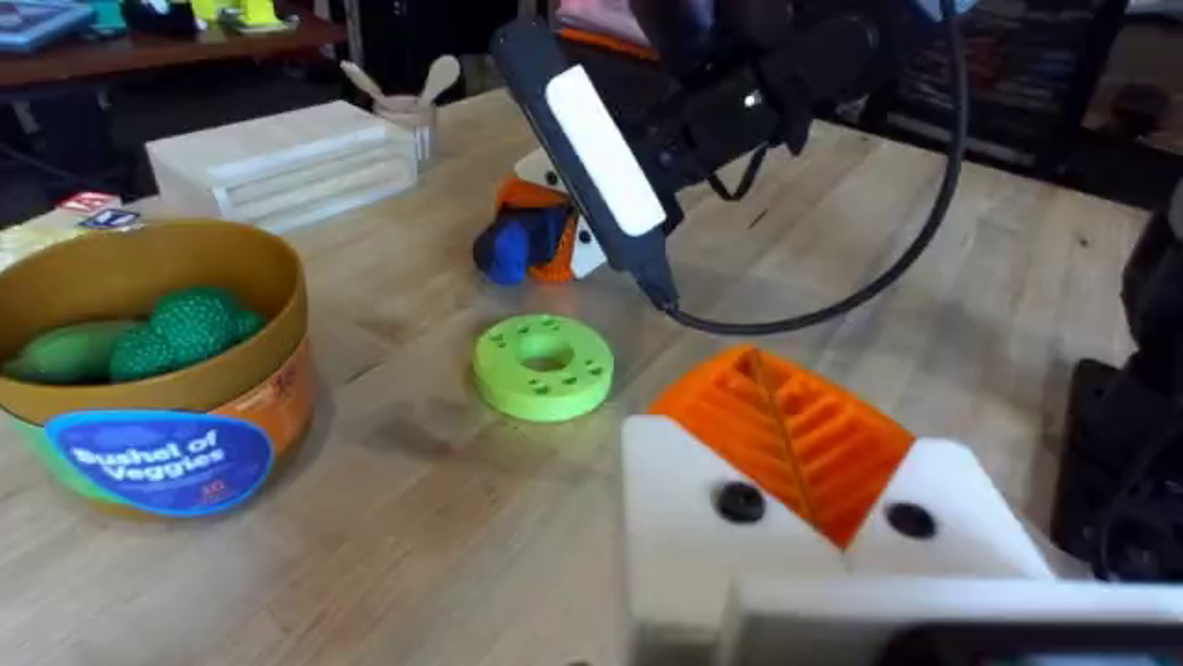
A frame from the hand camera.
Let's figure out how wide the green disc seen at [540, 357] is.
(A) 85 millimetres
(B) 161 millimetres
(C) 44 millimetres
(A) 85 millimetres
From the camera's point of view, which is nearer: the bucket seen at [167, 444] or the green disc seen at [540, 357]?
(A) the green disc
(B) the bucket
(B) the bucket
